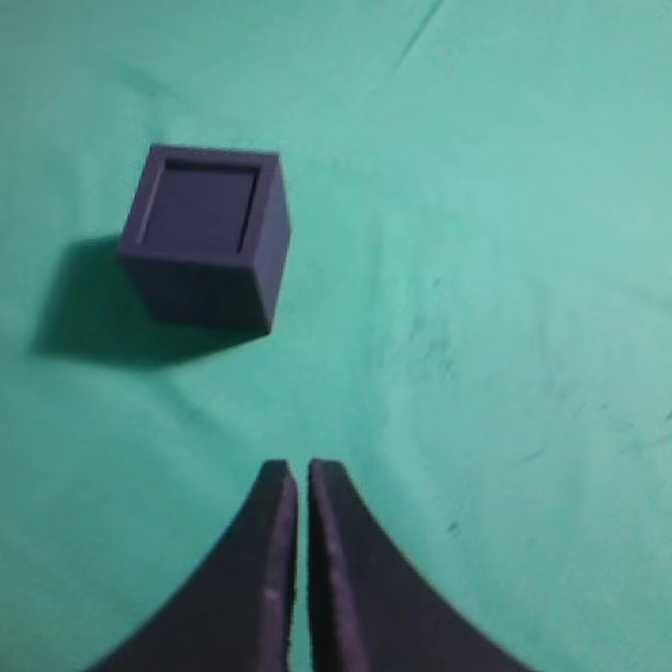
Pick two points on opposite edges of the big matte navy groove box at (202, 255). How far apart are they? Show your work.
Actual size ≈ 11.0 cm
Edge pixels: (191, 323), (220, 150)
Size in the image = √((220 - 191)² + (323 - 150)²) = 175 px
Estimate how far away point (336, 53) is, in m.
0.554
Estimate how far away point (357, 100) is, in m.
0.529
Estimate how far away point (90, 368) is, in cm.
43.7
